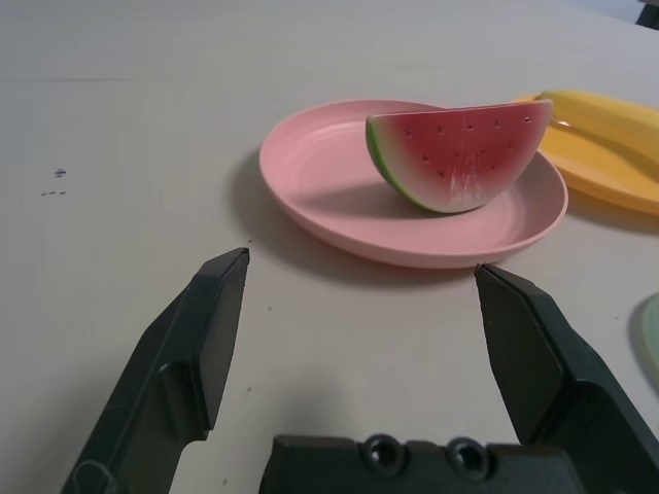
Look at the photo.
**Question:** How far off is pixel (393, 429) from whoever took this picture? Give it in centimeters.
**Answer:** 16.8 centimeters

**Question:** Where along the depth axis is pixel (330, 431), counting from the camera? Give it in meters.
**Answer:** 0.166 meters

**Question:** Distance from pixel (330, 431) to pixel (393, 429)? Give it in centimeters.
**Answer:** 2.6 centimeters

